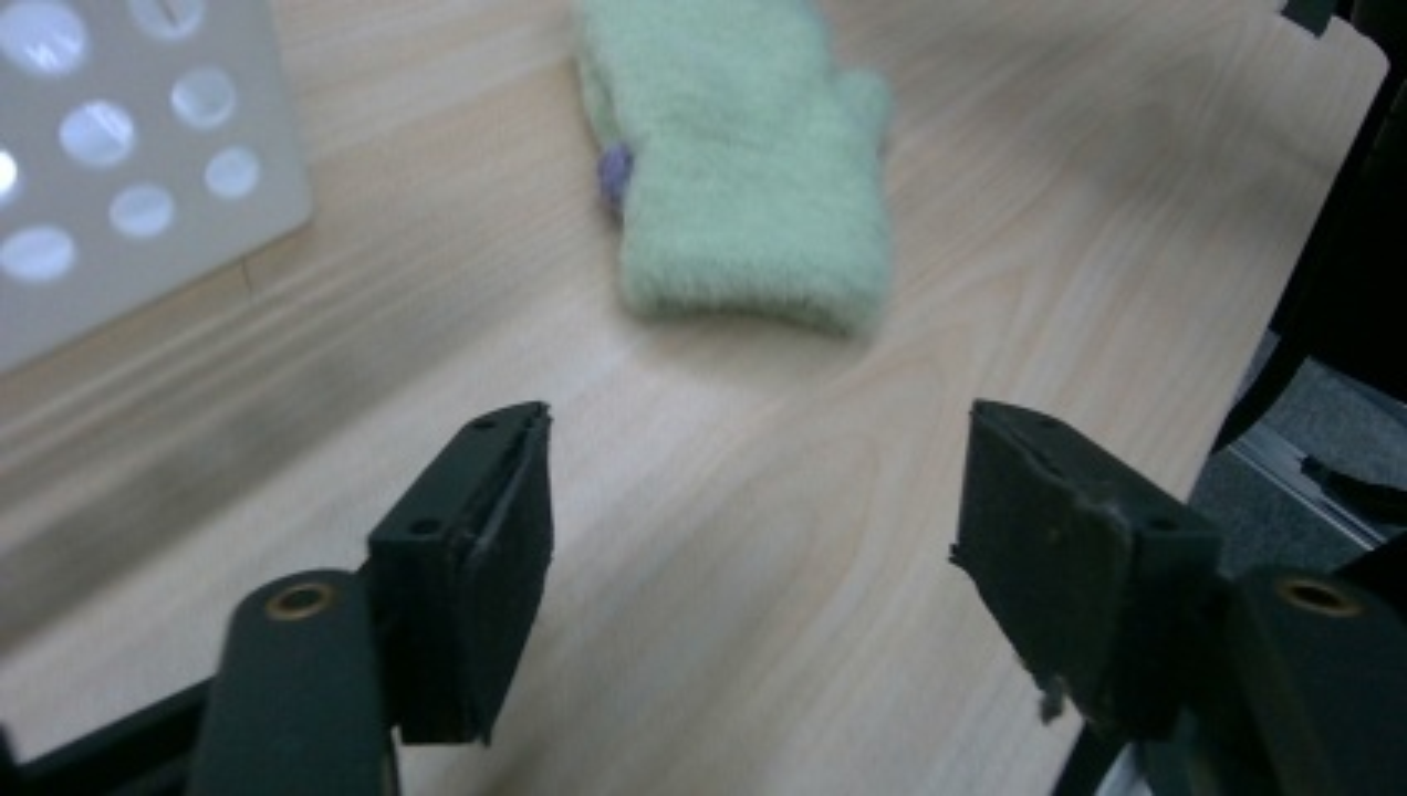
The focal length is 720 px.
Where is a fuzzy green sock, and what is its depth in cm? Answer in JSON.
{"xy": [741, 131], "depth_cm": 16.6}
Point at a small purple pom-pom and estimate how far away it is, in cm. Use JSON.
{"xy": [618, 160], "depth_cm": 16.1}
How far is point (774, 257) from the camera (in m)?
0.15
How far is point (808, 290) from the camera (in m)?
0.15
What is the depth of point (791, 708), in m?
0.12
